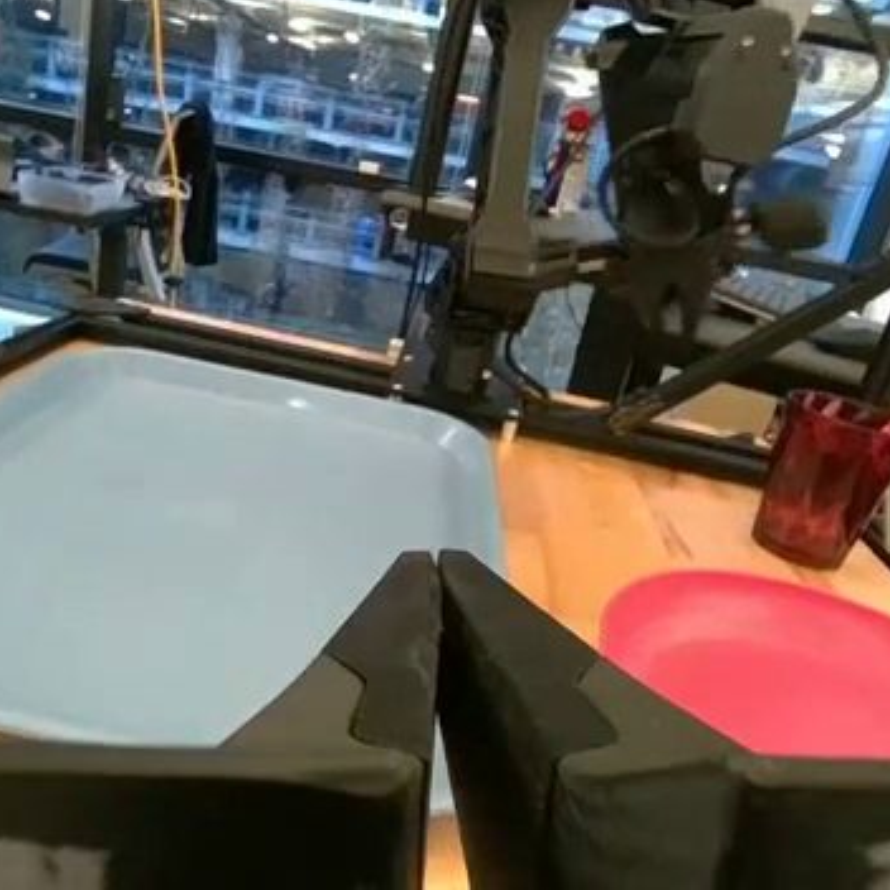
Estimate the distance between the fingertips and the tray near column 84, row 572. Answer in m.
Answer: About 0.360 m straight-line.
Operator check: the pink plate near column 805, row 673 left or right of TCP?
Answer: It's right for the pink plate near column 805, row 673.
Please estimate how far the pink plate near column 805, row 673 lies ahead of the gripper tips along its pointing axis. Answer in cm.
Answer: 29.1 cm along the approach axis.
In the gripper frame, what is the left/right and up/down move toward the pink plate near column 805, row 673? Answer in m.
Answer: You'd move 0.244 m to the right and 0.224 m down.
